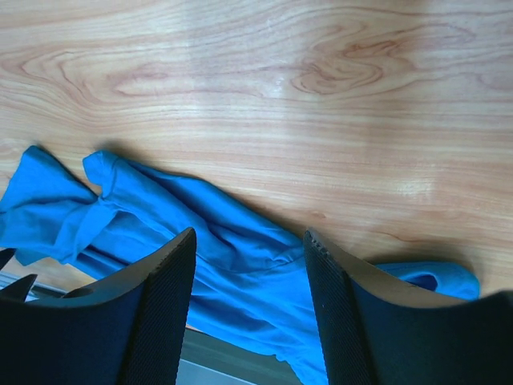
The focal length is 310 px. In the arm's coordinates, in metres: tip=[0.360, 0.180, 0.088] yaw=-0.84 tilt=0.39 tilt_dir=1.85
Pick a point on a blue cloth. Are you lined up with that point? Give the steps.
Blue cloth: pixel (250, 300)
Where the gripper would land: (289, 156)
Error right in the picture ≈ -0.016 m
Error up in the picture ≈ -0.130 m
Picture right, in the arm's axes = (cos(yaw), sin(yaw)) = (cos(-0.84), sin(-0.84)) = (0.667, -0.745)
Picture up, in the arm's axes = (-sin(yaw), cos(yaw)) = (0.745, 0.667)
Move = error right × picture right + error up × picture up = -0.016 × (0.667, -0.745) + (-0.130) × (0.745, 0.667) = (-0.108, -0.075) m
Goal = tip + move = (0.360, 0.180) + (-0.108, -0.075) = (0.252, 0.105) m
Length of the move = √((-0.108)² + (-0.075)²) = 0.131 m
Lined up (within 0.02 m)? 0.131 ≥ 0.02, so no
